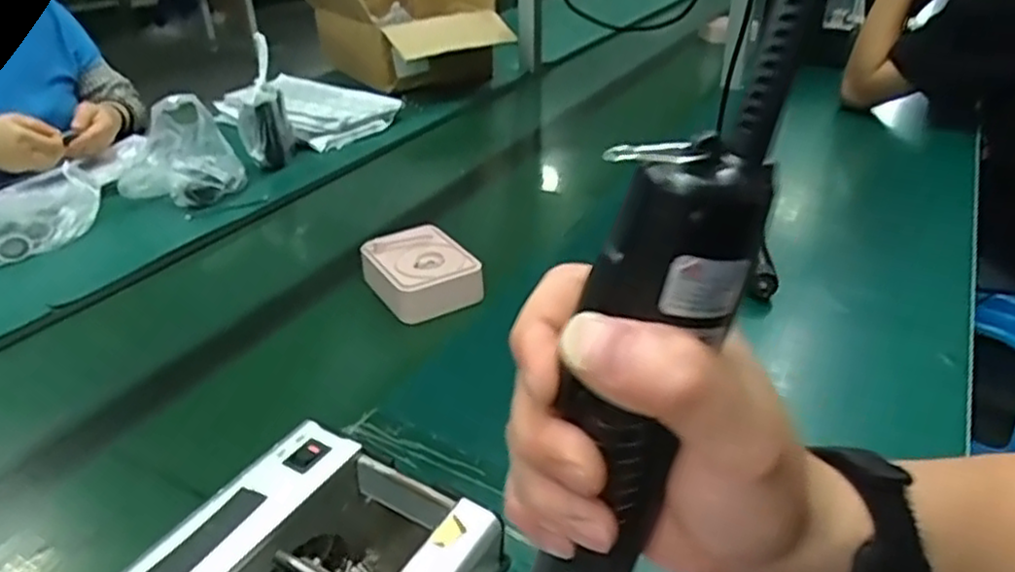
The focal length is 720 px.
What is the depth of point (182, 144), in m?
0.971
